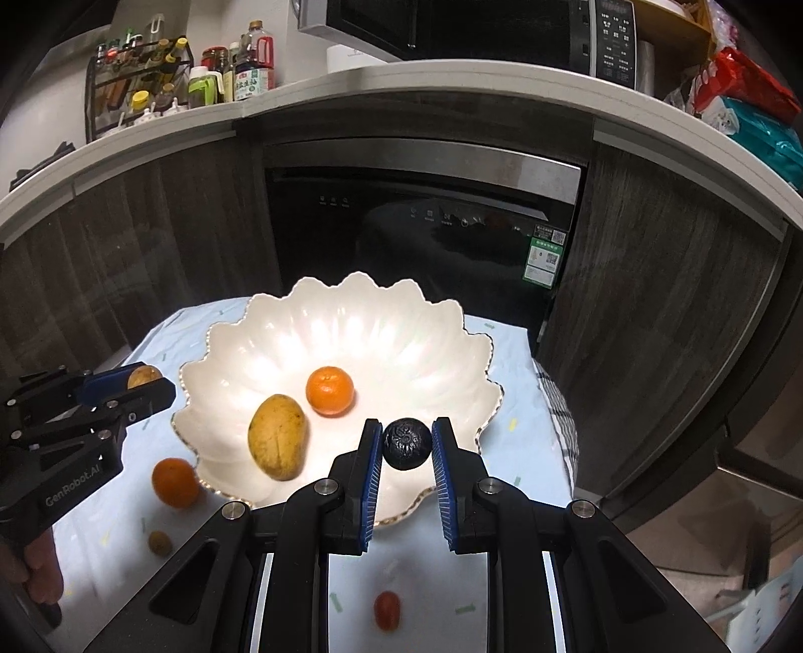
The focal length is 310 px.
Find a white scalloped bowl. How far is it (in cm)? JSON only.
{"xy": [411, 359], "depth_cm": 32.7}
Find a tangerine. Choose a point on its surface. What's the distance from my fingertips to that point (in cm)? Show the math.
Where the fingertips would meet: pixel (408, 431), depth: about 12.9 cm
Tangerine: pixel (330, 389), depth: about 26.5 cm
Forward = object depth - fingertip depth = 26.5 - 12.9 = 13.6 cm
Right of the fingertips: about -6.7 cm
Down from the fingertips: about 0.1 cm
Total distance = sqrt(forward^2 + right^2 + down^2) = sqrt(13.6^2 + (-6.7)^2 + 0.1^2) = 15.2 cm
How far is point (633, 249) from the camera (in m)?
0.299
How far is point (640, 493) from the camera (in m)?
0.445
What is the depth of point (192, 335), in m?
0.367
